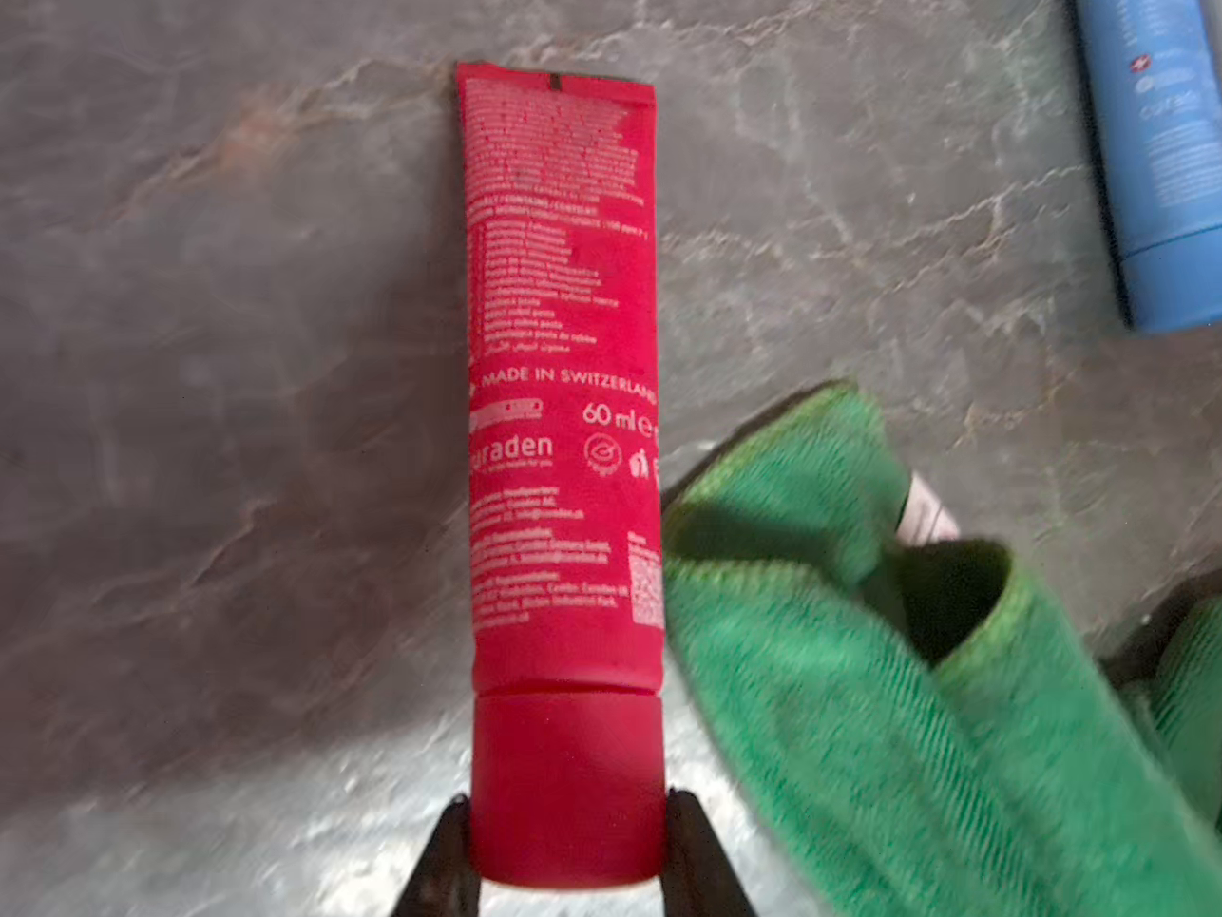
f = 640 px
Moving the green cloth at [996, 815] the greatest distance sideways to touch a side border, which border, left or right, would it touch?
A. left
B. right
A
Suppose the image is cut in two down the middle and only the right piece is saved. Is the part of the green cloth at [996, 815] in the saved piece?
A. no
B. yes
B
